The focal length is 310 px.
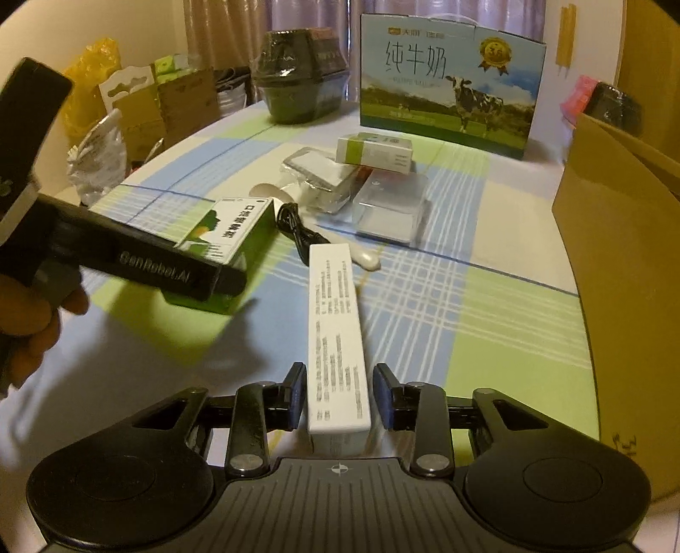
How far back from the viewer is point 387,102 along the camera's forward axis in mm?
429

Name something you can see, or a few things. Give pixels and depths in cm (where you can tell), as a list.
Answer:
- cardboard box (616,264)
- long white box (338,336): 13.6 cm
- desk (502,306): 21.6 cm

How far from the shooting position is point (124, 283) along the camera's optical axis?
0.780 ft

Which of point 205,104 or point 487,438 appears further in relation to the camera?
point 205,104

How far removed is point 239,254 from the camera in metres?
0.219

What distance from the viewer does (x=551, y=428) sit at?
61 mm

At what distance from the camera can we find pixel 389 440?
0.490 ft

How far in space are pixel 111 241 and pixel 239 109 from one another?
152.0cm

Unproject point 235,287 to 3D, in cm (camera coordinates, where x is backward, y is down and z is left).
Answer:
(-19.1, -0.5, 6.4)

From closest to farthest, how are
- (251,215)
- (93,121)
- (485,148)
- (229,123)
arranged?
(251,215), (485,148), (229,123), (93,121)

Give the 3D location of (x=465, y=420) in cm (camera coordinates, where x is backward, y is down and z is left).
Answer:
(-8.5, 3.8, -3.8)

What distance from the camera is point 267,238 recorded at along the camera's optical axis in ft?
0.879

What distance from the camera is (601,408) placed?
0.145m

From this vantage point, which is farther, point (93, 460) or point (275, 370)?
point (275, 370)

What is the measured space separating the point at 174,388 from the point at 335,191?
212mm

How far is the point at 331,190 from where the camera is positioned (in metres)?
0.280

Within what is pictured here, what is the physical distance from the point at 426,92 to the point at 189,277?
44.0 cm

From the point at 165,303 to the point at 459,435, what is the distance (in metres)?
0.220
